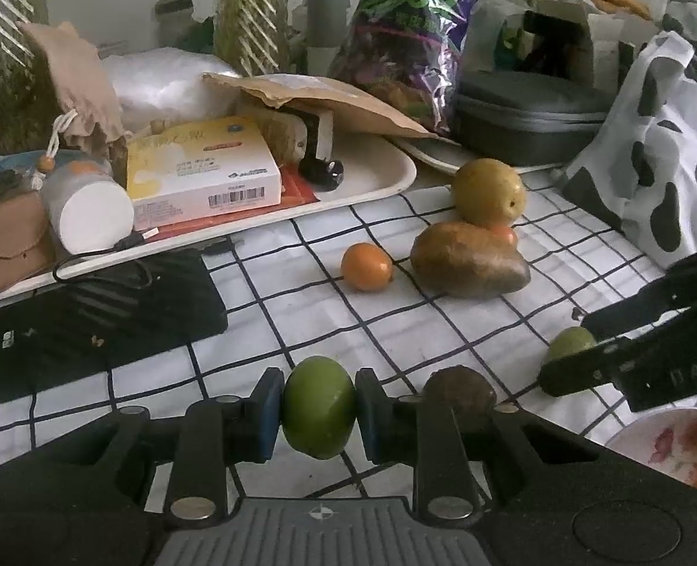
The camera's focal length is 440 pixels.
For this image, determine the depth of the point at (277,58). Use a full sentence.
The depth of the point at (277,58) is 37.6 centimeters.
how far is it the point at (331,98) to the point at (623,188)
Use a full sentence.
A string stretched from the point at (331,98) to the point at (623,188) would measure 28.8 centimeters.
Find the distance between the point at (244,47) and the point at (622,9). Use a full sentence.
A string stretched from the point at (244,47) to the point at (622,9) would measure 67.5 centimeters.
